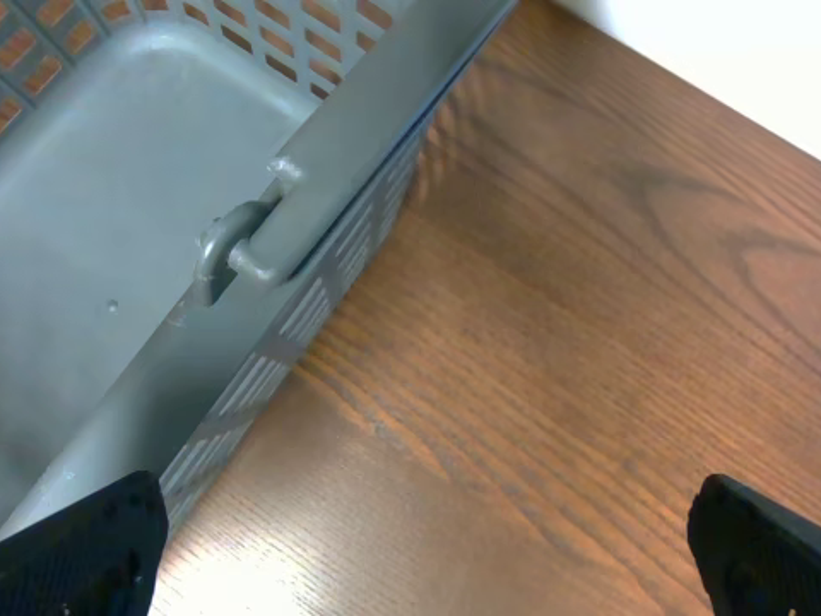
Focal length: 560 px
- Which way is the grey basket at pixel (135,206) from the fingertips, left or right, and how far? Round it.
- About 20 cm left.
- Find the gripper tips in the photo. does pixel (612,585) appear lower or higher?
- In the photo, pixel (612,585) appears lower than the gripper tips.
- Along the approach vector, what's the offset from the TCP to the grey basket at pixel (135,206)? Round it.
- About 30 cm along the axis.
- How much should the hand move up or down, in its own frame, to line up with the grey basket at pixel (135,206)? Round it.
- The gripper should go 3 cm down.
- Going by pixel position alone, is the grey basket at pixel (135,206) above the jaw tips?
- Yes.
